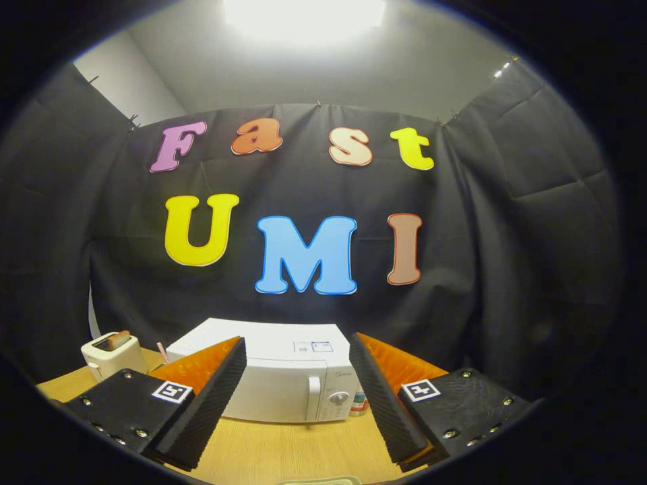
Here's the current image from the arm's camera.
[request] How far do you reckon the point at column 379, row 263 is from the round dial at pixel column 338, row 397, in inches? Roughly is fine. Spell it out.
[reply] twenty inches
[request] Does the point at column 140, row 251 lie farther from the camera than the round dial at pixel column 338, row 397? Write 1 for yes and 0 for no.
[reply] 1
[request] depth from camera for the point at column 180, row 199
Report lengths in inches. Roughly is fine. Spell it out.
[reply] twenty-eight inches
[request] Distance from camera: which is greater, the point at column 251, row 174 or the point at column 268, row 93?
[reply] the point at column 268, row 93
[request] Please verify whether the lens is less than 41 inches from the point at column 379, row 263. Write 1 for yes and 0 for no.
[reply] 1
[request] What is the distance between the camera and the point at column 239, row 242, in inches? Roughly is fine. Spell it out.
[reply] twenty-eight inches
